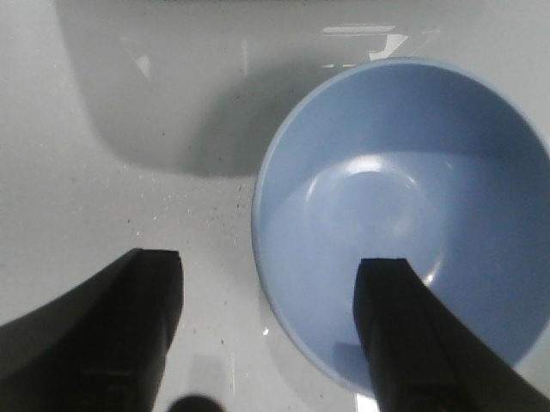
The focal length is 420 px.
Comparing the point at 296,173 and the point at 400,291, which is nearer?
the point at 400,291

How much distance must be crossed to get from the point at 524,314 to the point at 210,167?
6.20 inches

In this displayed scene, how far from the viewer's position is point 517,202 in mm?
195

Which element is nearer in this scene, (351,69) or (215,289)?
(351,69)

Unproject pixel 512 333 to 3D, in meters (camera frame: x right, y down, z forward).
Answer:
(0.098, 0.060, 0.175)

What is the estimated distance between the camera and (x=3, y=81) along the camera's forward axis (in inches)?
8.37

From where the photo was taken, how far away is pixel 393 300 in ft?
0.310

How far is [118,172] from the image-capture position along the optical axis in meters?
0.214

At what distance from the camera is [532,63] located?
25.5 cm

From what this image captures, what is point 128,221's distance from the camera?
21.2 cm

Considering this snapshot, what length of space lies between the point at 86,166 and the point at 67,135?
1.8 cm

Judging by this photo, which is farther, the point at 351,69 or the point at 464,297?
the point at 464,297

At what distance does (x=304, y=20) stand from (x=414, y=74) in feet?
0.267

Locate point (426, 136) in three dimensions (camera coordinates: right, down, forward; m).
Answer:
(0.077, -0.026, 0.216)

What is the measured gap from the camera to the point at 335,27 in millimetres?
240

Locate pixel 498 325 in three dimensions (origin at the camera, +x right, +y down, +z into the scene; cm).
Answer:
(9.5, 5.9, 18.1)

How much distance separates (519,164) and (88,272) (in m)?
0.209

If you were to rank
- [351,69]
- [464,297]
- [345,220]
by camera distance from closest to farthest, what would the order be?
[351,69]
[464,297]
[345,220]

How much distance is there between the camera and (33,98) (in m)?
0.214

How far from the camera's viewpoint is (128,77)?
22.1cm

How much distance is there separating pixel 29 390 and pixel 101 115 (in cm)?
17.5

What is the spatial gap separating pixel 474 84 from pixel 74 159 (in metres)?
0.192

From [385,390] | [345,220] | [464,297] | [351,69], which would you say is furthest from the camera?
[345,220]
